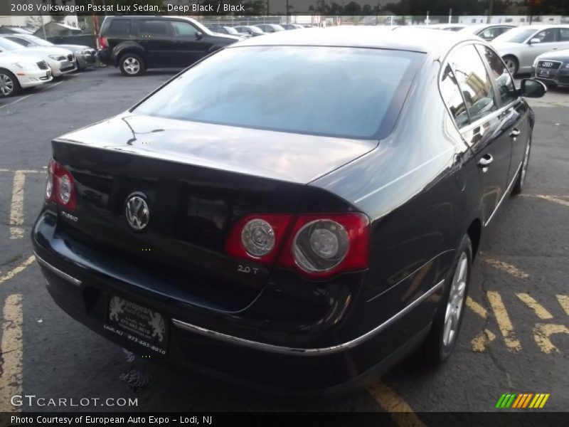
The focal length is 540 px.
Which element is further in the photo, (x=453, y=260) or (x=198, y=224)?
(x=453, y=260)

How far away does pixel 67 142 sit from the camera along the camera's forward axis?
2.48m

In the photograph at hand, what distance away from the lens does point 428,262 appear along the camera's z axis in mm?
2297

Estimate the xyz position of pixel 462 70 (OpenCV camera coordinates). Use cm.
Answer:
(106, -85, 323)

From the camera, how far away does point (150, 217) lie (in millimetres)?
2150

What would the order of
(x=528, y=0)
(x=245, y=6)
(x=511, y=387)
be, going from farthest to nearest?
(x=245, y=6)
(x=528, y=0)
(x=511, y=387)

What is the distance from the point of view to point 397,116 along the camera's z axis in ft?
8.16

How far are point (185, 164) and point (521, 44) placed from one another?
16316 mm

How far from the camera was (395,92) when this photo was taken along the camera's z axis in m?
2.65

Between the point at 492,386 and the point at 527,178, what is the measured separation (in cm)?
401

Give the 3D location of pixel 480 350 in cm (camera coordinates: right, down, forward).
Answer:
(108, 75, 298)

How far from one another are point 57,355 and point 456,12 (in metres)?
62.7

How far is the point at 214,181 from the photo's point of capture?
1995mm

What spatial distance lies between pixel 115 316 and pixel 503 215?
12.6ft

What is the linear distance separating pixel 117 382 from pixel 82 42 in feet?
76.1

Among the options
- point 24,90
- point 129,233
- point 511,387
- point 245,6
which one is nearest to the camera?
point 129,233

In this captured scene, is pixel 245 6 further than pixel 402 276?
Yes

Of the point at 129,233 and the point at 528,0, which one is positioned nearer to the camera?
the point at 129,233

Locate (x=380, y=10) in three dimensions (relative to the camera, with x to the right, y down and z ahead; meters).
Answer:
(9.64, -20.30, 54.16)

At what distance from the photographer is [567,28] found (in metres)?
15.9

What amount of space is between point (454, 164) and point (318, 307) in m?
1.16

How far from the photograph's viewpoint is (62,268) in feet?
7.95

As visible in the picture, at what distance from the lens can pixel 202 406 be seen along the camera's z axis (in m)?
2.54
